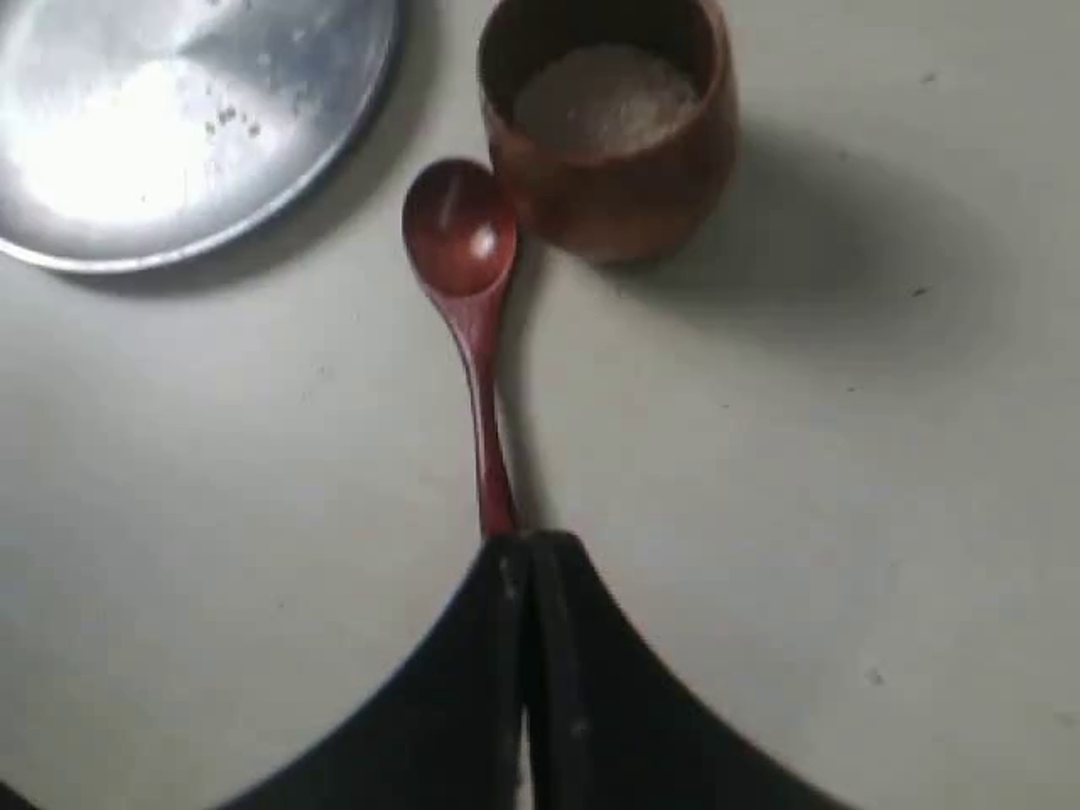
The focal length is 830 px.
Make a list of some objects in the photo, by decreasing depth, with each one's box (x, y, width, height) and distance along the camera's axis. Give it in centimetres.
1. silver metal plate: [0, 0, 400, 273]; 32.3 cm
2. red wooden spoon: [403, 159, 115, 379]; 27.9 cm
3. brown wooden cup: [479, 0, 260, 262]; 22.5 cm

